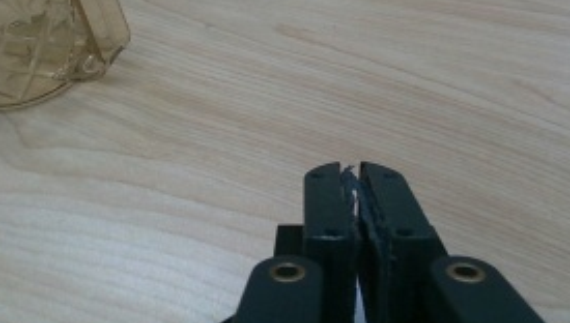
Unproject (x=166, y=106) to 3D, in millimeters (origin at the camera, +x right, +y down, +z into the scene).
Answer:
(-53, -25, 207)

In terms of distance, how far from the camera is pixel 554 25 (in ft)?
0.696

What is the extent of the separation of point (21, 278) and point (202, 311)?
0.225 feet

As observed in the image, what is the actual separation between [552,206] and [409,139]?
58mm

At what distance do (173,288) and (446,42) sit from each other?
0.539 ft

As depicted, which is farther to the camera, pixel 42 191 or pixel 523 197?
pixel 42 191

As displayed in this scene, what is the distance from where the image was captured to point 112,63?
8.96 inches

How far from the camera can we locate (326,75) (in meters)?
0.208

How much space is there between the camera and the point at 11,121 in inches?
8.36

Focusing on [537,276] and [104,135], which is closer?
[537,276]

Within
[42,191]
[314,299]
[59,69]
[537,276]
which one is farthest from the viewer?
[59,69]

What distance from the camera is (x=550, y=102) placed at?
186mm

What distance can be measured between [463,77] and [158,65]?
0.144m

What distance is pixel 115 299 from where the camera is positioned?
0.515 ft

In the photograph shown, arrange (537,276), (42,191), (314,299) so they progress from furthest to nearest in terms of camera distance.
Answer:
(42,191) > (537,276) > (314,299)

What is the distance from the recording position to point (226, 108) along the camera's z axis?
0.203 meters

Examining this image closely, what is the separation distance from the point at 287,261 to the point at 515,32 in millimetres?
194

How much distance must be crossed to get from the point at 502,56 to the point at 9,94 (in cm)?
22.5

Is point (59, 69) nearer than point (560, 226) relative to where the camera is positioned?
No

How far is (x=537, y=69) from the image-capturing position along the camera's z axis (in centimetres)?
19.8

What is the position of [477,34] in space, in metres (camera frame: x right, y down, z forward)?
(0.094, -0.062, 0.214)

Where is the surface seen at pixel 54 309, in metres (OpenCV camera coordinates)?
(-0.078, 0.051, 0.157)

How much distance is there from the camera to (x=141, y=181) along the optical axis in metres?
0.185
